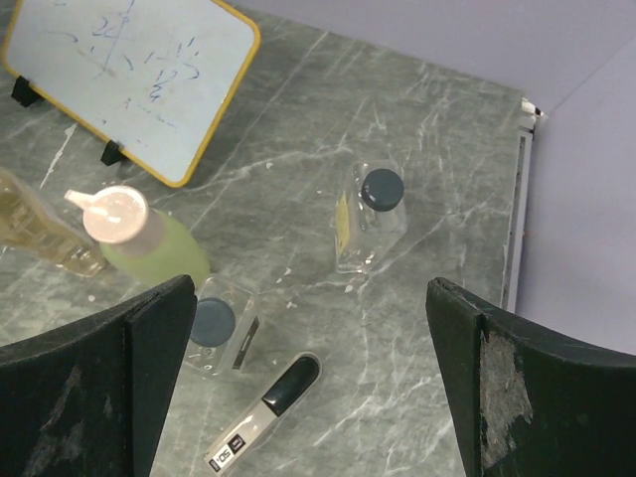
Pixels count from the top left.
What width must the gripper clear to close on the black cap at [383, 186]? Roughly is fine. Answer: approx. 4 centimeters
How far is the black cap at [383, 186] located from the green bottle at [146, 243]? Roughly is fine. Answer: approx. 20 centimeters
